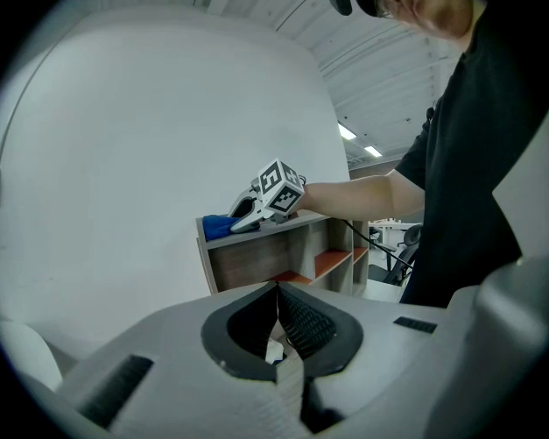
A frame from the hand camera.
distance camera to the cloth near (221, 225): 30.7 centimeters.
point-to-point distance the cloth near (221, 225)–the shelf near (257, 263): 21.7 centimeters.
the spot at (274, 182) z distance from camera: 23.2 centimeters.
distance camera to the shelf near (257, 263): 45.6 centimeters.
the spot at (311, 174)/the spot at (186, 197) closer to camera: The spot at (186, 197).
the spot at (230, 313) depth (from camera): 6.3 centimeters.
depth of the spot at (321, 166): 67.3 centimeters.
